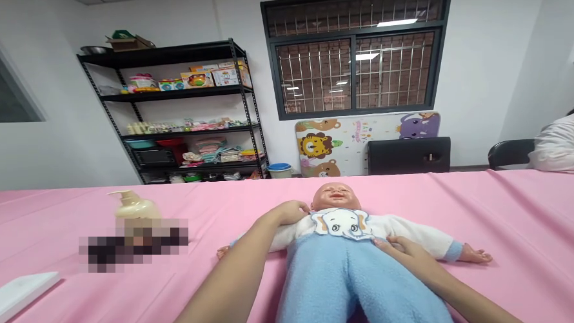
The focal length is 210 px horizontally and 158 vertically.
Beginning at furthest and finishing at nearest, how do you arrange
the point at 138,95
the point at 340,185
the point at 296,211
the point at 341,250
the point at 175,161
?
the point at 175,161
the point at 138,95
the point at 340,185
the point at 296,211
the point at 341,250

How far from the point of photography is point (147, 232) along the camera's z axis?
44.6 centimetres

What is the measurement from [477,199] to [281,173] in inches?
74.07

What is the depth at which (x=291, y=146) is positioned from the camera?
234.5 cm

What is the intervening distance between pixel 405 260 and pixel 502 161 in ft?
4.583

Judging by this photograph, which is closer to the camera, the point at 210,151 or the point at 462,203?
the point at 462,203

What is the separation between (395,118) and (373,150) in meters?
0.523

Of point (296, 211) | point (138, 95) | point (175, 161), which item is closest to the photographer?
point (296, 211)

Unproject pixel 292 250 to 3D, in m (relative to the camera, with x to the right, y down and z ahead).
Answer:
(0.009, 0.207, 0.352)

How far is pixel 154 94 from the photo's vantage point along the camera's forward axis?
88.99 inches

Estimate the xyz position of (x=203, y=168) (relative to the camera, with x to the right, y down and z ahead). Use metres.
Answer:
(-0.981, 0.107, 2.533)

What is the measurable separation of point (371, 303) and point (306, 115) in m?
2.172

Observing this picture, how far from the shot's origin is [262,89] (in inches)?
86.50

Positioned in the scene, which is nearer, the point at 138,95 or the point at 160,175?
the point at 138,95

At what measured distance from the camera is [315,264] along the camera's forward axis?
271 mm

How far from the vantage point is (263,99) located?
226.3 cm

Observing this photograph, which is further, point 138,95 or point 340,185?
point 138,95

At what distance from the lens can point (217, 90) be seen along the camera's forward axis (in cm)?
208.7

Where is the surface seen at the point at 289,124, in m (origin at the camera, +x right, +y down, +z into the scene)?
(0.032, -0.533, 2.294)

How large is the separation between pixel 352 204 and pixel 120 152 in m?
2.998

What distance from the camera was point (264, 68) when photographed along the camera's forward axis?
7.149 ft

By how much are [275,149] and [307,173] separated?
529 mm

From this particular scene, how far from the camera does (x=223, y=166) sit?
244.4 cm
